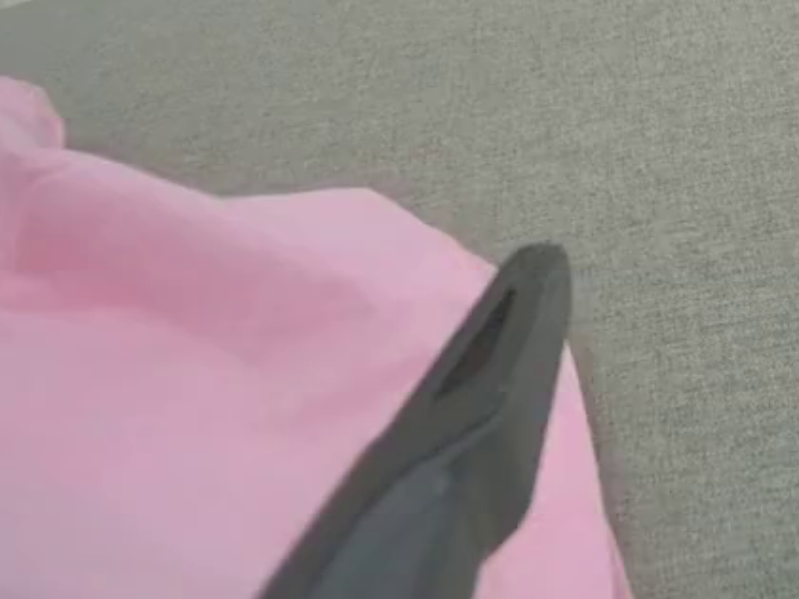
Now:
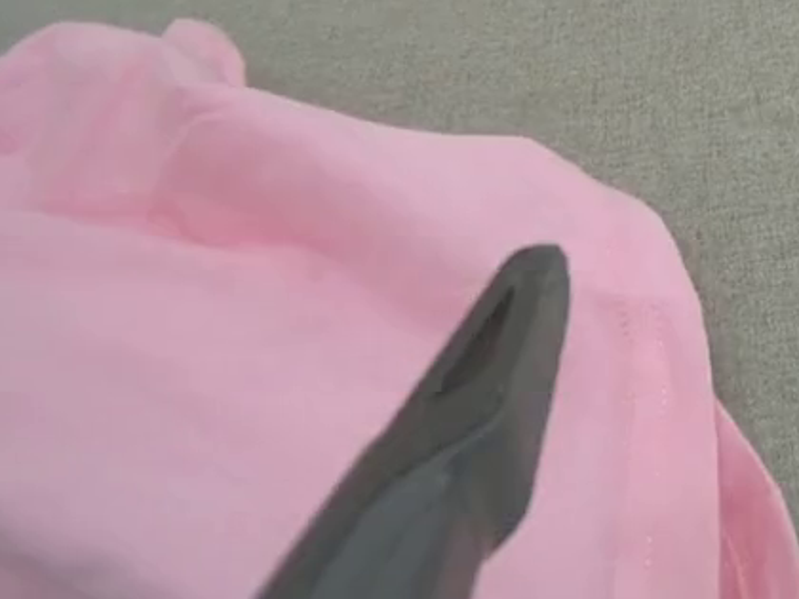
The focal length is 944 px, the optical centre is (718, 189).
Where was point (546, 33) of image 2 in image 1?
[352, 86]
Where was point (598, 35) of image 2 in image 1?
[401, 84]
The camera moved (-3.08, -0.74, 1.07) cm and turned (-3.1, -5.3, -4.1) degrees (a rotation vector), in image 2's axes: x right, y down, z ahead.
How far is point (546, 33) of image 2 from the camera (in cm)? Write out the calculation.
Same point in image 1: (352, 86)
Lens distortion: small
Without the rotation = (352, 86) rotated by (3.1, 5.3, 4.1) degrees = (457, 16)
Parallax in x = 457 − 546 = -89 px
Pixels from centre = 457 − 718 = -261 px
Depth = (focal length × move right − pixels from centre × move ahead) / parallax = (944 × (-3.08) − (-261) × 1.07) / (-89) = (-2907.52 − (-279.27)) / (-89) = -2628.25 / (-89) = 29.5 cm
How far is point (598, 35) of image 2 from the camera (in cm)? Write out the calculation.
Same point in image 1: (401, 84)
Lens distortion: small
Without the rotation = (401, 84) rotated by (3.1, 5.3, 4.1) degrees = (503, 16)
Parallax in x = 503 − 598 = -95 px
Pixels from centre = 503 − 718 = -215 px
Depth = (focal length × move right − pixels from centre × move ahead) / parallax = (944 × (-3.08) − (-215) × 1.07) / (-95) = (-2907.52 − (-230.05)) / (-95) = -2677.47 / (-95) = 28.2 cm
